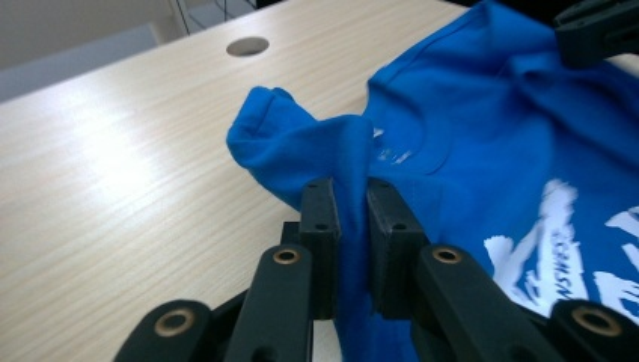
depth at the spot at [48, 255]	20 centimetres.
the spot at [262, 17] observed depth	43 centimetres.
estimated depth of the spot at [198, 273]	19 centimetres.
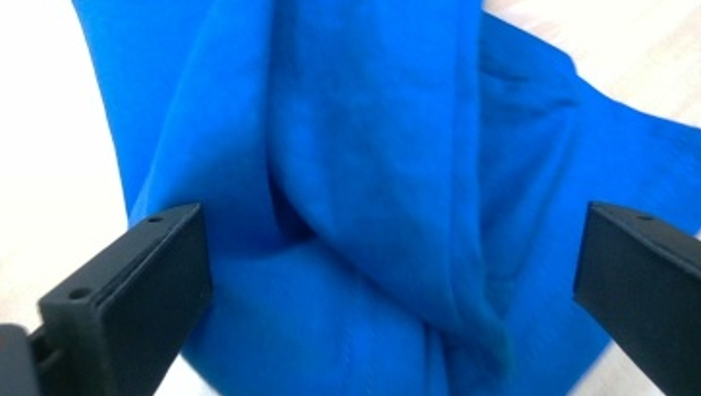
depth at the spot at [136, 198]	13 centimetres.
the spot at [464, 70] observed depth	9 centimetres.
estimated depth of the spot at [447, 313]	9 centimetres.
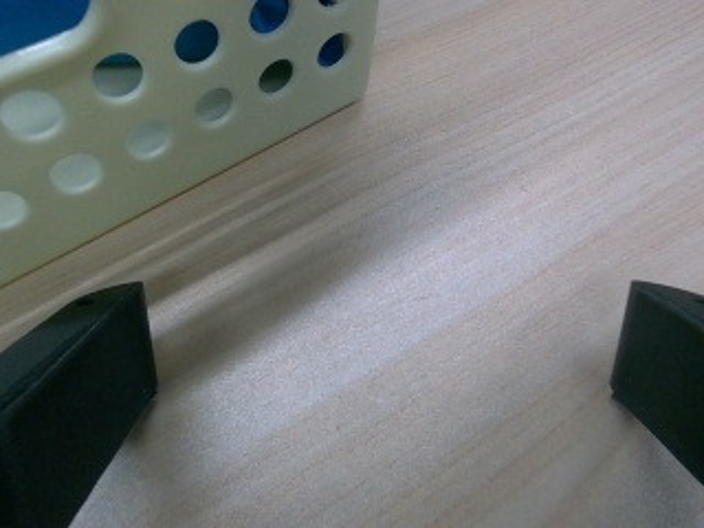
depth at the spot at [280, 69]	11 centimetres.
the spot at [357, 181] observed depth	12 centimetres.
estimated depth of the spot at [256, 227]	11 centimetres.
